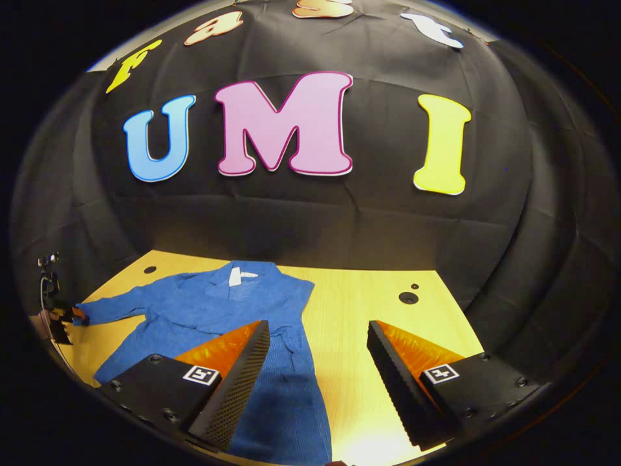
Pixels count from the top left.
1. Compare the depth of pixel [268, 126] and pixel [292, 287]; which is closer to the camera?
pixel [268, 126]
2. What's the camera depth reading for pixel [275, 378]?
approx. 266mm
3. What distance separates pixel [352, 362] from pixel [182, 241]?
approx. 699mm
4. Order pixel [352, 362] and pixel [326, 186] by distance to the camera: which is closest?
pixel [352, 362]
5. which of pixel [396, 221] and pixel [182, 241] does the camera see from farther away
pixel [182, 241]
